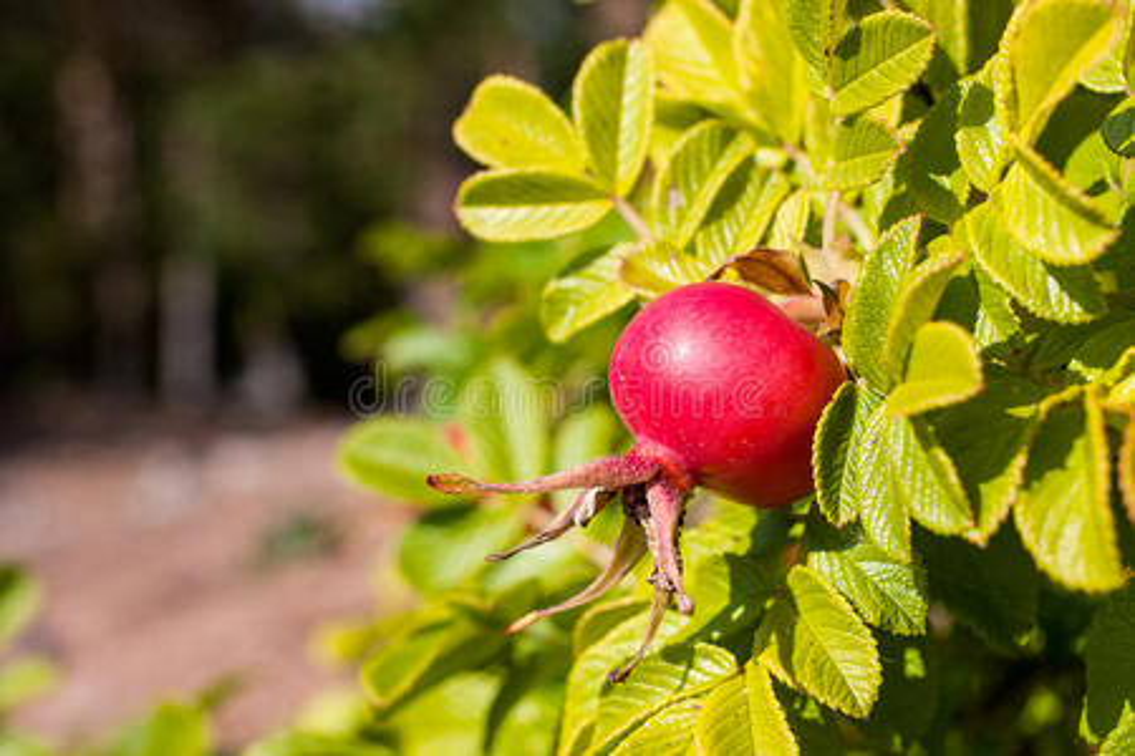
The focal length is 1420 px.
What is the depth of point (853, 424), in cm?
15.4
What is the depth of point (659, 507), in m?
0.160
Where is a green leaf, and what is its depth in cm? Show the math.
Pixel: (1070, 497)
Opposite edges: (1063, 404), (1078, 588)
Apparent size = √((1078 - 1063)² + (588 - 404)²) = 185 px
Real size ≈ 1.7 cm
Distance from the camera = focal length · real size / apparent size = 1420 · 1.7 / 185 = 13.0 cm
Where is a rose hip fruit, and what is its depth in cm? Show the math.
Pixel: (692, 429)
Opposite edges: (515, 626), (788, 318)
Apparent size = √((788 - 515)² + (626 - 318)²) = 412 px
Real size ≈ 4.5 cm
Distance from the camera = focal length · real size / apparent size = 1420 · 4.5 / 412 = 15.5 cm
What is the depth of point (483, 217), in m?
0.195
